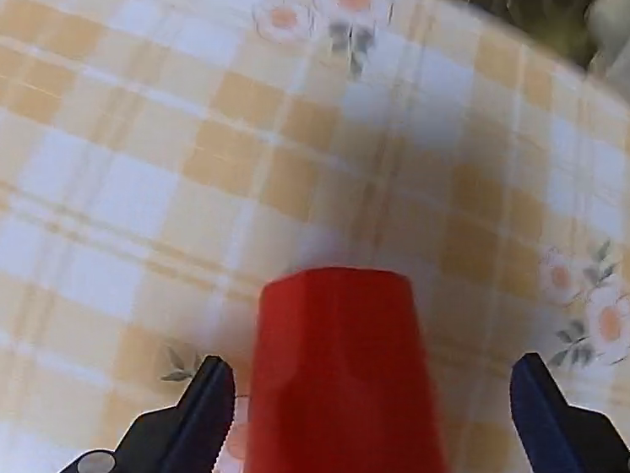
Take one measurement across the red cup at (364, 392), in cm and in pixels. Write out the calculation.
Real size: about 4.9 cm
Edge pixels: (250, 392), (433, 392)
Size in the image = 433 - 250 = 183 px
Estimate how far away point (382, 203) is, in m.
0.206
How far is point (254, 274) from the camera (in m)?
0.179
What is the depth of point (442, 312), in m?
0.202
